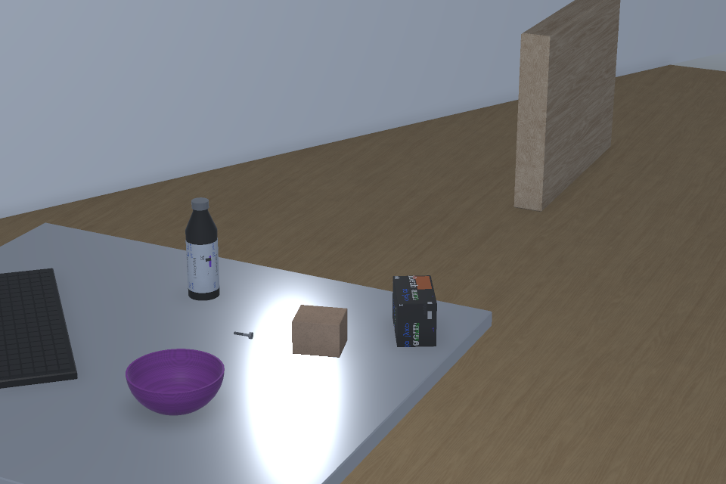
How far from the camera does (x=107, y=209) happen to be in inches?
196.43

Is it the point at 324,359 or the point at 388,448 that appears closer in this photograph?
the point at 324,359

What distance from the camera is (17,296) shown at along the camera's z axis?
8.569 ft

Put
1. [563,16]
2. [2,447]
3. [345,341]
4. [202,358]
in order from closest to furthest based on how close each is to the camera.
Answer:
1. [2,447]
2. [202,358]
3. [345,341]
4. [563,16]

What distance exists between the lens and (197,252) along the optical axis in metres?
2.600

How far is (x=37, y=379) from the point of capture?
7.666ft

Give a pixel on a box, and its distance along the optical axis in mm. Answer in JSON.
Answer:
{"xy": [319, 330], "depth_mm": 2415}

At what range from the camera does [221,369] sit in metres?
2.269

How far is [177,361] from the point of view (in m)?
2.325

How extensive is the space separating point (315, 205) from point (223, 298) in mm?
2391

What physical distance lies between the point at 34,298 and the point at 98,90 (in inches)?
97.40

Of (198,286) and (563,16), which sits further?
(563,16)

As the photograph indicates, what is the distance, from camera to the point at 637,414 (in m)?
3.677

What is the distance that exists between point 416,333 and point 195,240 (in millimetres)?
432

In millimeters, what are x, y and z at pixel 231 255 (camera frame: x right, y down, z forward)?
(-409, 41, 4618)

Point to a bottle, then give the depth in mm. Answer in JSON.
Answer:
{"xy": [202, 252], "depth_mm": 2600}

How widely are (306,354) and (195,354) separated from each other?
20.5 centimetres

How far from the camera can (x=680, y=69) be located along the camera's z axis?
6589 millimetres

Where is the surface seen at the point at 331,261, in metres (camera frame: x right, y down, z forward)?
(-0.096, 0.059, 4.574)
